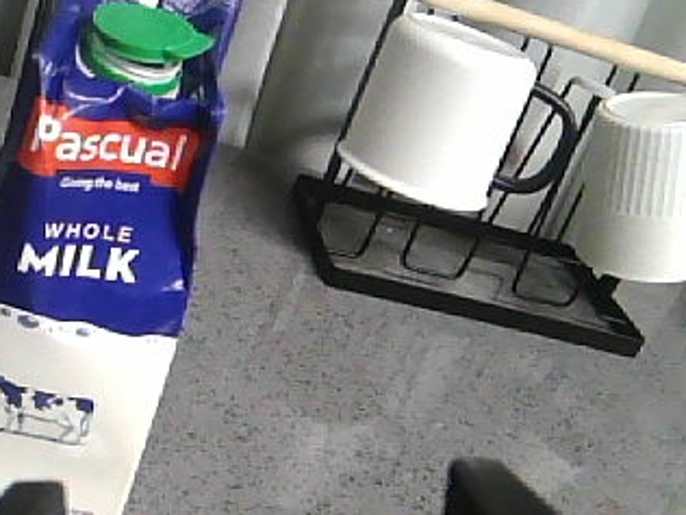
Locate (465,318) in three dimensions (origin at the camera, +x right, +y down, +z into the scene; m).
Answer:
(0.077, 0.039, 0.678)

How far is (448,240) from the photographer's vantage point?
770 millimetres

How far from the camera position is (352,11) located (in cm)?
76.8

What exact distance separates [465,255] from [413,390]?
0.668 feet

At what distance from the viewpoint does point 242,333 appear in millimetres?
562

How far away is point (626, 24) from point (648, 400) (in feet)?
0.986

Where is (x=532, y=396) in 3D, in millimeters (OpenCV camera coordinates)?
(110, 81, 623)

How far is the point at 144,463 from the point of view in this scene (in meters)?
0.440

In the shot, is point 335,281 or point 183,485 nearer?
point 183,485

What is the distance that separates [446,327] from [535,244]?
7.06 inches

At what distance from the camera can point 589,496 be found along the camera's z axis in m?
0.551

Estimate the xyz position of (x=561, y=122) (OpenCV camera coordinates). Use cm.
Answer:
(13.4, -8.3, 66.9)

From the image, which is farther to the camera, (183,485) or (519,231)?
(519,231)

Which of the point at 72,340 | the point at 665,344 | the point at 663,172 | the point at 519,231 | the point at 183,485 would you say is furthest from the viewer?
the point at 519,231

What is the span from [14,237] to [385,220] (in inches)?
18.82

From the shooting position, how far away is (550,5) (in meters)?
0.772

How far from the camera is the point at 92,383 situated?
328 mm

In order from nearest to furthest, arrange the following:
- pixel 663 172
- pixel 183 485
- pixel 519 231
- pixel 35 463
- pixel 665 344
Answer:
1. pixel 35 463
2. pixel 183 485
3. pixel 663 172
4. pixel 665 344
5. pixel 519 231

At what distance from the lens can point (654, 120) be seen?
64.3 cm

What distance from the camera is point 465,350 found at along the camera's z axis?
639mm

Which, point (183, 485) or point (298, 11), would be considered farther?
point (298, 11)

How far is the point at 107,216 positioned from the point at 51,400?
0.212ft

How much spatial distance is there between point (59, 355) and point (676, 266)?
17.66 inches
